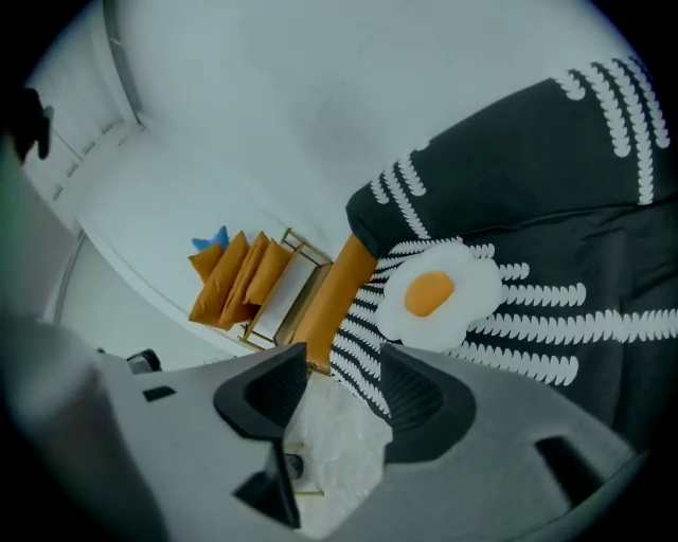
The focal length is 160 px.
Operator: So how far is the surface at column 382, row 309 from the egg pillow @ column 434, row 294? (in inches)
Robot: ~6.1 in
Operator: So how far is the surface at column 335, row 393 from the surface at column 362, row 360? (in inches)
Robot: ~36.6 in
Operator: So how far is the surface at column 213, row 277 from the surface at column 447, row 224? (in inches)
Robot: ~40.0 in
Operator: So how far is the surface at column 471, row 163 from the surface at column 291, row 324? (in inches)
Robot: ~44.6 in
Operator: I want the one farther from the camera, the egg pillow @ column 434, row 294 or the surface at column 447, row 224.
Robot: The surface at column 447, row 224
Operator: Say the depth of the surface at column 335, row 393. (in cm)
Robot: ~105.2 cm
